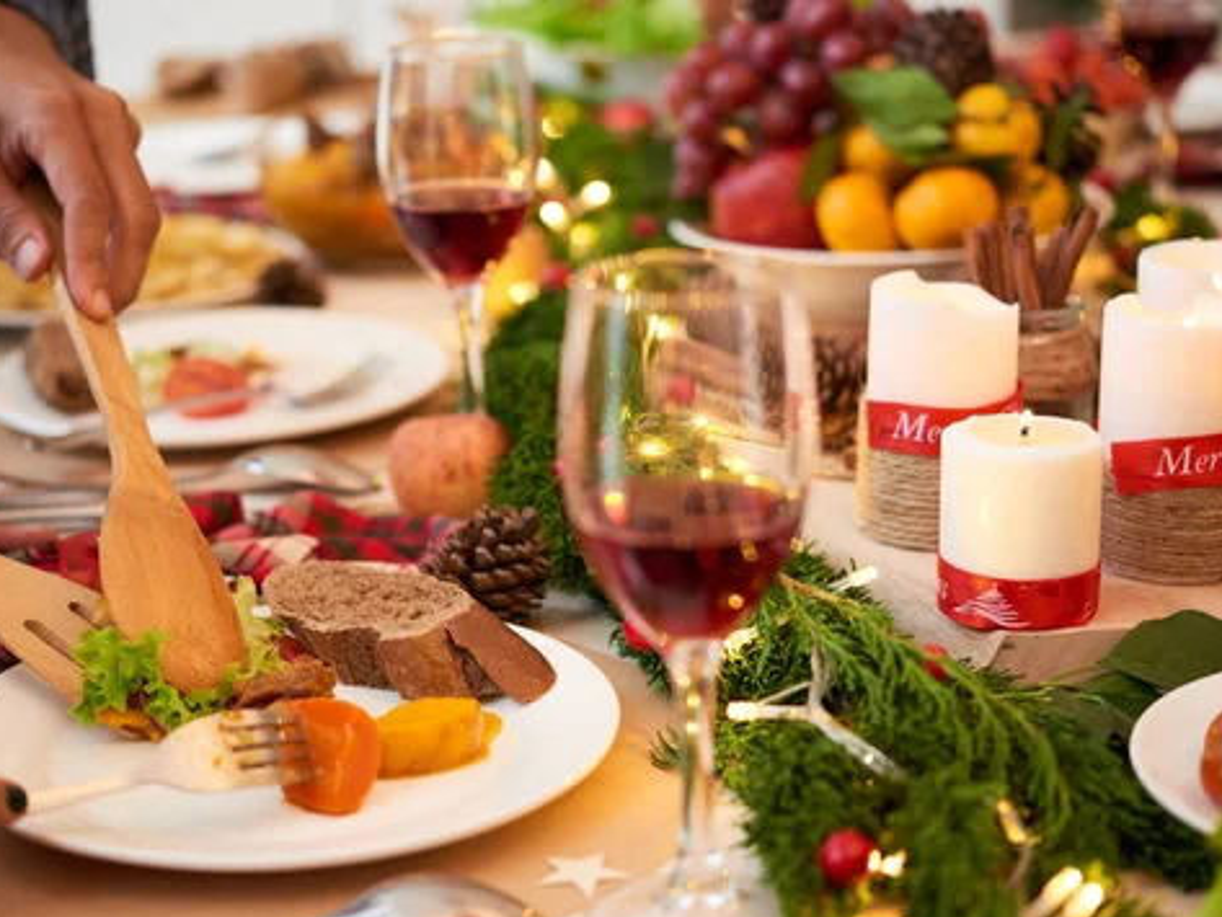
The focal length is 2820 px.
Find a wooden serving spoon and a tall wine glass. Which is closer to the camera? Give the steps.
Wooden serving spoon: pixel (145, 512), depth ≈ 109.8 cm
Tall wine glass: pixel (683, 525), depth ≈ 88.6 cm
Comparison: 88.6 < 109.8
Answer: tall wine glass
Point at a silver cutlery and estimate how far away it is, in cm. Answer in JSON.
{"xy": [373, 913], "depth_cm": 90.2}
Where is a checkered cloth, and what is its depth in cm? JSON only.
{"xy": [228, 541], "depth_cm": 124.0}
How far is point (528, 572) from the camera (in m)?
1.18
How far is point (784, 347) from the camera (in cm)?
88.1
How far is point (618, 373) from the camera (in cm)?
87.2
